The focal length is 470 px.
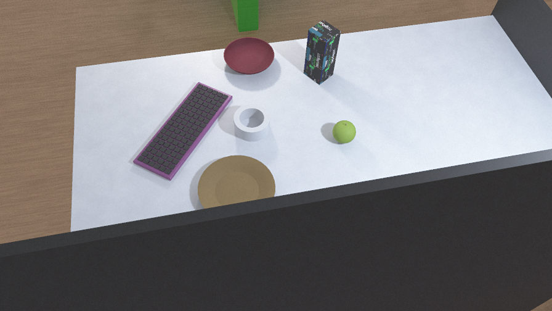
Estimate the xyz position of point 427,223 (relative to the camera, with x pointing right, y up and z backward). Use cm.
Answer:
(27.6, -12.4, -85.2)

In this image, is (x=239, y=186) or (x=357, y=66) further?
(x=357, y=66)

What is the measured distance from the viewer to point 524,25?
164.9 cm

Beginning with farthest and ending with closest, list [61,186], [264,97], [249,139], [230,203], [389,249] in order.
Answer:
[61,186]
[264,97]
[249,139]
[230,203]
[389,249]

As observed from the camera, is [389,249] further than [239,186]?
No

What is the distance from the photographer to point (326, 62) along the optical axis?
59.55 inches

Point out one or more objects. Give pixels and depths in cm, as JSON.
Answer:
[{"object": "keyboard", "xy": [183, 131], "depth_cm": 143.6}, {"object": "bowl", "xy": [249, 55], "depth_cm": 164.1}, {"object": "plate", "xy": [235, 181], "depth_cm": 135.3}]

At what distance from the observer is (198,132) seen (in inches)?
56.52

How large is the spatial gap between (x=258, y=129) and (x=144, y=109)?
0.39 metres

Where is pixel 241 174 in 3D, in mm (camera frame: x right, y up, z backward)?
(-102, -57, -1366)

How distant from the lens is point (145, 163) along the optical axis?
1.36 meters

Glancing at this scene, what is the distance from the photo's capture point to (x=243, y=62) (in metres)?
1.62

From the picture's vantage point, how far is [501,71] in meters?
1.64

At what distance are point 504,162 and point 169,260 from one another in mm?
551

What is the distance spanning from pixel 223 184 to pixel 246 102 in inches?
12.54

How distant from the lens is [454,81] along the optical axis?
63.24 inches

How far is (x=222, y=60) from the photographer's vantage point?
162.9cm

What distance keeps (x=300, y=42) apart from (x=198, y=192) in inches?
27.89
